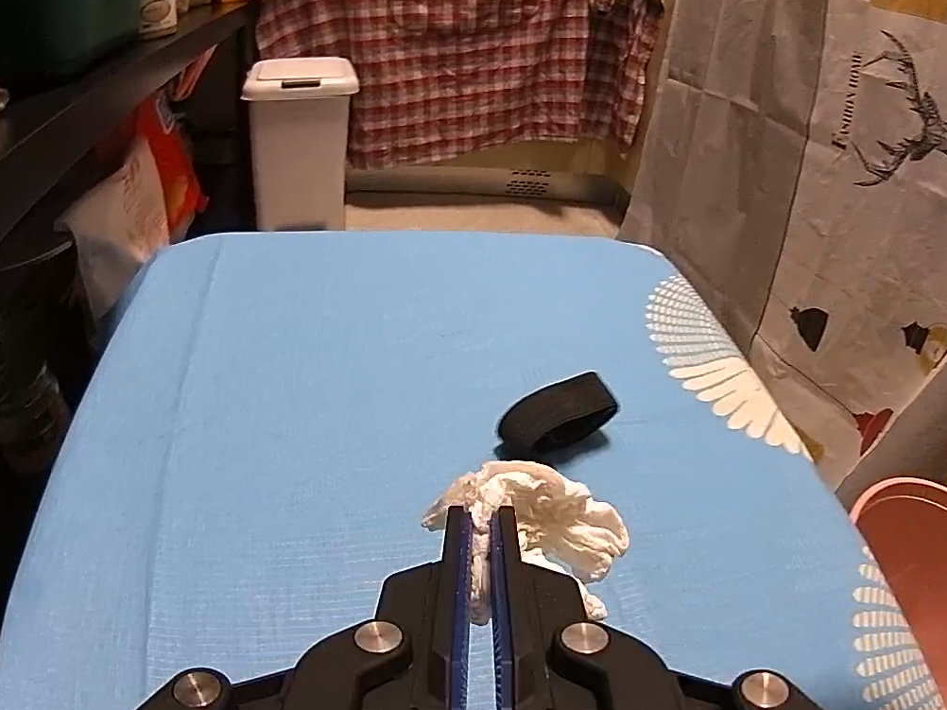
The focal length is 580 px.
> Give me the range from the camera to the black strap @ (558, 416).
Around 0.304 m.
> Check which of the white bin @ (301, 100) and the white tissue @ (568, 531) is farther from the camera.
The white bin.
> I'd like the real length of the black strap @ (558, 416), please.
Around 0.068 m.
